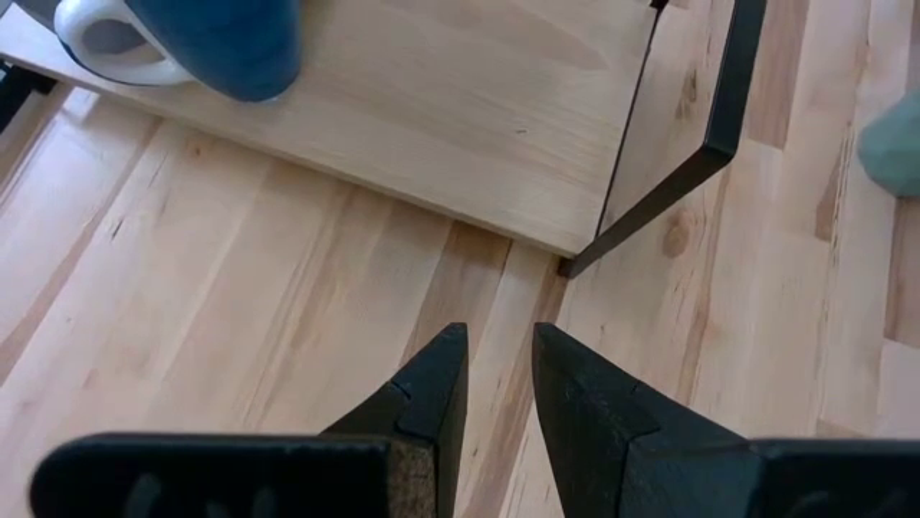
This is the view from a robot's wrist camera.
Q: Judged from the camera's view, is the sentence 'the mug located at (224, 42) is not on the gripper's left' true or false?
A: False
Q: If this photo were mirrored horizontally, on which side of the mug would the gripper appear, left or right?
A: Left
